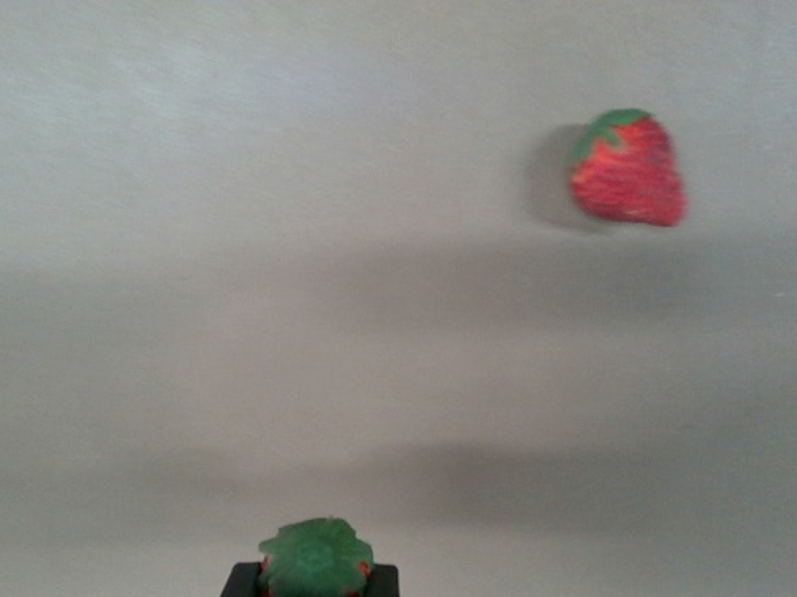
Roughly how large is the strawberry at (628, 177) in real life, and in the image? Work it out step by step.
Physical size ≈ 3.1 cm
Edges: (624, 219), (636, 110)
Size in the image = √((636 - 624)² + (219 - 110)²) = 110 px
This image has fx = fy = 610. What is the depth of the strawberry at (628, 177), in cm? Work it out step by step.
Depth = focal length · physical size / size in the image = 610 · 3.1 / 110 = 17.2 cm
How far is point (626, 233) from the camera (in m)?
0.210
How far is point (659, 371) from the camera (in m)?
0.226
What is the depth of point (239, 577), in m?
0.150
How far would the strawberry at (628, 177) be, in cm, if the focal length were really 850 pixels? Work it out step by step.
Depth = focal length · physical size / size in the image = 850 · 3.1 / 110 = 24.0 cm
